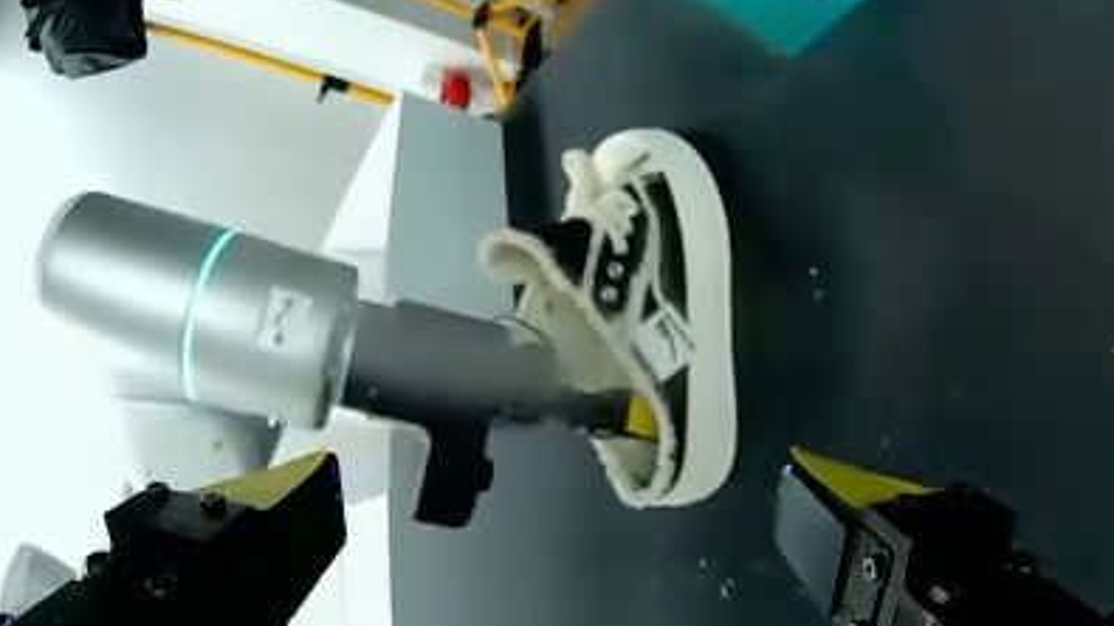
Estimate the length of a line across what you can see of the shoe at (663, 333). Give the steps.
Physical size ≈ 22.0 cm
Endpoints: (564, 162), (734, 454)
Apparent size = √((734 − 564)² + (454 − 162)²) = 338 px
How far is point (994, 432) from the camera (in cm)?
20.4
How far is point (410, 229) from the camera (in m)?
0.587
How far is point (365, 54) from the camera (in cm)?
231.0
